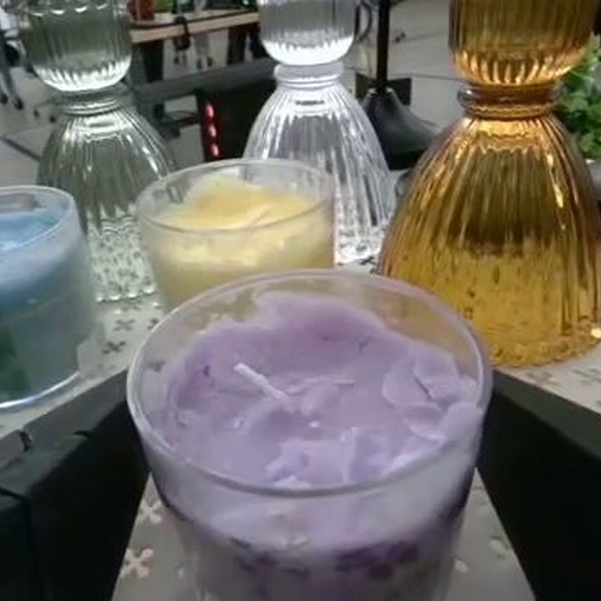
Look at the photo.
**Question:** Measure the sideways offset of the yellow candle jar at pixel column 236, row 241 from the jaws.
**Answer:** 1.7 cm left.

**Question:** What distance is the yellow candle jar at pixel column 236, row 241 from the camera at?
**Answer:** Around 13.4 cm.

